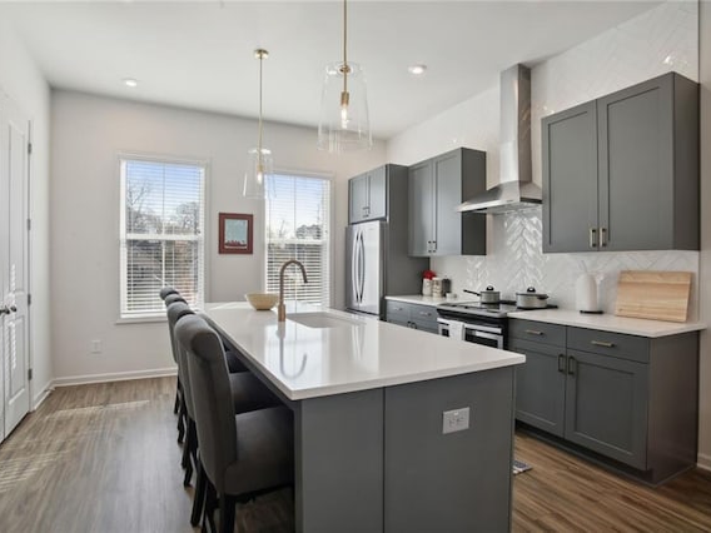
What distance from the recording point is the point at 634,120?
2743mm

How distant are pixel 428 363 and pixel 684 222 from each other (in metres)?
2.10

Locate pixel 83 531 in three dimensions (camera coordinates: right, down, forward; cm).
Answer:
(-130, 126, 202)

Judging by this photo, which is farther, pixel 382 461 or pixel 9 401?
pixel 9 401

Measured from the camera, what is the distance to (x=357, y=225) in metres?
5.36

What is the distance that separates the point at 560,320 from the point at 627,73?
1904 millimetres

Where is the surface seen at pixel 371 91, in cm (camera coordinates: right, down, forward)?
(16, -180, 437)

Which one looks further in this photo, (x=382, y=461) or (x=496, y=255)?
(x=496, y=255)

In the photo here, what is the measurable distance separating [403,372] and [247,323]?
1445 mm

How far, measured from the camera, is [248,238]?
5.18m

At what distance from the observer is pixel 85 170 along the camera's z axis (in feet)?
14.6

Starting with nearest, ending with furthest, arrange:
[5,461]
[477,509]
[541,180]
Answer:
[477,509] < [5,461] < [541,180]

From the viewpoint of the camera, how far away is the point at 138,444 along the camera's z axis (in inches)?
118

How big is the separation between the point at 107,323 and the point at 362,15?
394 cm

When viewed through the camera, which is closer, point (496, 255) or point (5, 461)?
point (5, 461)

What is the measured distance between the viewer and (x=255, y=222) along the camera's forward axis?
5.23 metres

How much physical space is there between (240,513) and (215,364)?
3.92 ft

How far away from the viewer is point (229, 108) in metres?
4.84

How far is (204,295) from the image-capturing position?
16.3ft

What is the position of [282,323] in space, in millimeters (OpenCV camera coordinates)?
(-462, 360, 2673)

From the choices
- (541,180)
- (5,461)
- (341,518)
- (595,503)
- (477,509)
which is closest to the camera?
(341,518)

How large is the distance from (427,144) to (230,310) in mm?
3272

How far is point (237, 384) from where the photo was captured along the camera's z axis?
246cm
